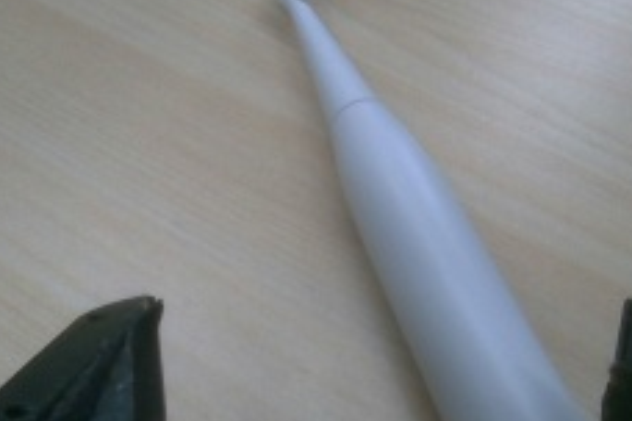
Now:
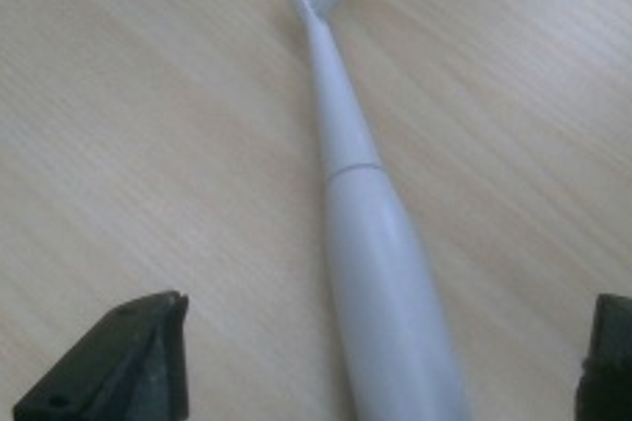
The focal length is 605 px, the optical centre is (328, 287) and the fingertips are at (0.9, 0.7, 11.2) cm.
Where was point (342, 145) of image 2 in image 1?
[336, 88]
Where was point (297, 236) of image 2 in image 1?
[313, 186]
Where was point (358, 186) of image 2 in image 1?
[360, 119]
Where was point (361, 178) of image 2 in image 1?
[361, 112]
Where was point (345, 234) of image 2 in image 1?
[356, 162]
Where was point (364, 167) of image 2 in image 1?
[362, 102]
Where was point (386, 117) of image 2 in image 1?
[376, 76]
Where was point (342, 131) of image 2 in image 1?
[334, 76]
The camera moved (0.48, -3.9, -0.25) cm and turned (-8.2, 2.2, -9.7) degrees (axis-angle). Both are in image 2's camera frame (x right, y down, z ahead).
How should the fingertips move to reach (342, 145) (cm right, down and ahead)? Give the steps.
Match in image 1: (336, 88)
Lens distortion: small
Corrected for the turn = (336, 88) rotated by (8.2, -2.2, 9.7) degrees = (356, -10)
Disparity in y = -10 - 145 = -155 px
Pixels from centre = -10 - 287 = -297 px
Depth = (focal length * move down - pixels from centre * move ahead) / disparity = (605 * (-3.9) - (-297) * (-0.25)) / (-155) = (-2359.5 - 74.25) / (-155) = -2433.75 / (-155) = 15.7 cm
Right of the camera = (x - centre x) * depth / focal length = (342 - 328) * 15.7 / 605 = 0.4 cm
Down from the camera = (y - centre y) * depth / focal length = (145 - 287) * 15.7 / 605 = -3.7 cm
Offset = (right, down, depth) - fingertips = (0.4, -3.7, 15.7) - (0.9, 0.7, 11.2) = (-0.5, -4.4, 4.5) cm
Between the fingers? no
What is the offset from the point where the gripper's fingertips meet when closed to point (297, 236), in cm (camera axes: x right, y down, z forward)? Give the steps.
Match in image 1: (313, 186)
Lens distortion: small
Corrected for the turn = (313, 186) rotated by (8.2, -2.2, 9.7) degrees = (314, 91)
Disparity in y = 91 - 236 = -145 px
Pixels from centre = 91 - 287 = -196 px
Depth = (focal length * move down - pixels from centre * move ahead) / disparity = (605 * (-3.9) - (-196) * (-0.25)) / (-145) = (-2359.5 - 49) / (-145) = -2408.5 / (-145) = 16.6 cm
Right of the camera = (x - centre x) * depth / focal length = (297 - 328) * 16.6 / 605 = -0.9 cm
Down from the camera = (y - centre y) * depth / focal length = (236 - 287) * 16.6 / 605 = -1.4 cm
Offset = (right, down, depth) - fingertips = (-0.9, -1.4, 16.6) - (0.9, 0.7, 11.2) = (-1.8, -2.1, 5.4) cm
Between the fingers? no
